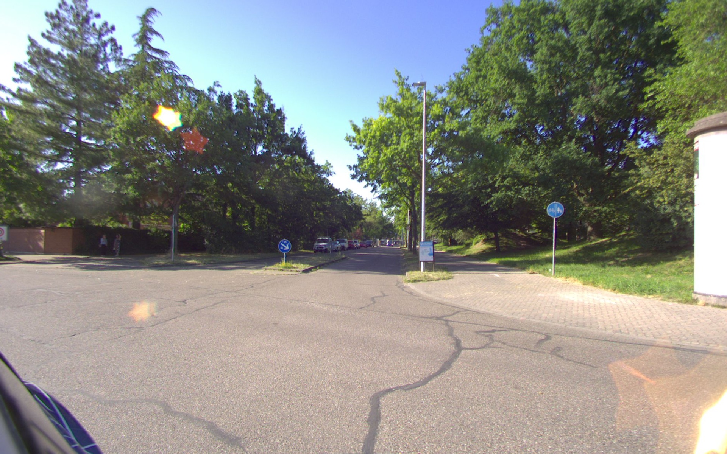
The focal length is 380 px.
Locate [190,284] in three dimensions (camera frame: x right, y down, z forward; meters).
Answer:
(-5.38, 1.84, 12.12)

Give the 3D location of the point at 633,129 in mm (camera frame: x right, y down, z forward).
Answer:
(17426, -5880, 23879)

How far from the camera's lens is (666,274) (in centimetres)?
1397

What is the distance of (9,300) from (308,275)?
9512mm

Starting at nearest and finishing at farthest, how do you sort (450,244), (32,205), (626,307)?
(626,307) < (32,205) < (450,244)

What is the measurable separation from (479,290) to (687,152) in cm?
1318

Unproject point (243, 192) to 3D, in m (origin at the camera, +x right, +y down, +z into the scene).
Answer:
(-9.25, -2.62, 30.51)

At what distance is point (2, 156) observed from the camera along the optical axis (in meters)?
23.0

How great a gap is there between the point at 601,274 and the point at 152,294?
14684mm

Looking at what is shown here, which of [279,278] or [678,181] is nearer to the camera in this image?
[279,278]

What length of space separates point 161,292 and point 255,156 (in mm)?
28389

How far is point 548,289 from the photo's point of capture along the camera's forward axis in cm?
1154

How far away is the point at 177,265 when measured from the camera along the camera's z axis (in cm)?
2115

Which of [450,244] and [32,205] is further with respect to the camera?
[450,244]

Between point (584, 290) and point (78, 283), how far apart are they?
51.6 feet

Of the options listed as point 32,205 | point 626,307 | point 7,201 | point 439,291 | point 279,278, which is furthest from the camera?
point 32,205

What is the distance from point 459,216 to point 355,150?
13387mm

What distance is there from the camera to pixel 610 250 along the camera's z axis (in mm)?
21758

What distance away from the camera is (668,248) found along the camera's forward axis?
1747 cm

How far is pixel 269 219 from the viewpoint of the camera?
35.8 m

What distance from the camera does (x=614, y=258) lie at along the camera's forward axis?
1934 centimetres

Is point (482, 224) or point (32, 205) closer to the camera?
point (32, 205)

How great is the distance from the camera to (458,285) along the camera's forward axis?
1328cm
